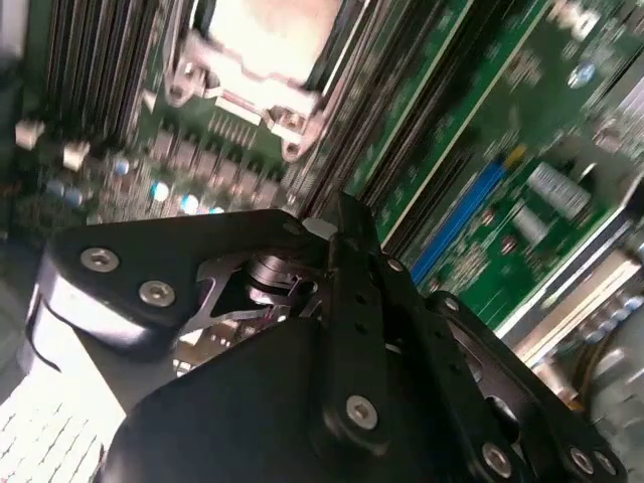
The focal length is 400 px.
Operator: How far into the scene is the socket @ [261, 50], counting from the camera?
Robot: Maybe 0.157 meters.
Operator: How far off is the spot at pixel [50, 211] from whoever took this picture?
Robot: It's about 0.206 meters away.
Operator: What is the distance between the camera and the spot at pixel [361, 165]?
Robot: Roughly 0.184 meters.
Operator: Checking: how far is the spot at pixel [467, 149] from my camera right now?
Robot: 0.180 meters or so.
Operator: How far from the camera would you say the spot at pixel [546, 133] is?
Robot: I'd estimate 0.176 meters.
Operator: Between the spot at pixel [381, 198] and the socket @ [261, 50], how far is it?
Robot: About 0.084 meters, straight-line.
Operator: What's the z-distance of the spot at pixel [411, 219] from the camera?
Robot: Roughly 0.198 meters from the viewpoint.
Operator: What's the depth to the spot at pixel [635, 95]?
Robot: It's 0.157 meters away.
